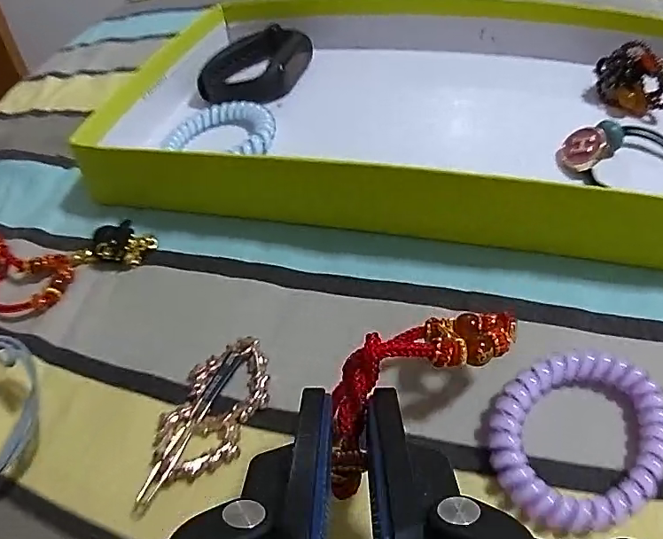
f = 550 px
(1) how much further back is the point at (180, 212) compared to the point at (127, 365)
Solution: 4.7 centimeters.
(2) Along the viewing direction, how far away is the point at (643, 371)?
Solution: 13.5 centimeters.
(3) How much distance separates the camera from the point at (522, 245)?
Solution: 17.5 centimeters.
(4) Is the point at (362, 209) more in the foreground than the point at (145, 111)? True or false?
Solution: True.
(5) What's the 3D distance the point at (643, 371) to the point at (362, 209)?
Solution: 10.5 centimeters.
(6) Give the depth of the point at (527, 334) relative to the camera.
Solution: 15.7 centimeters.
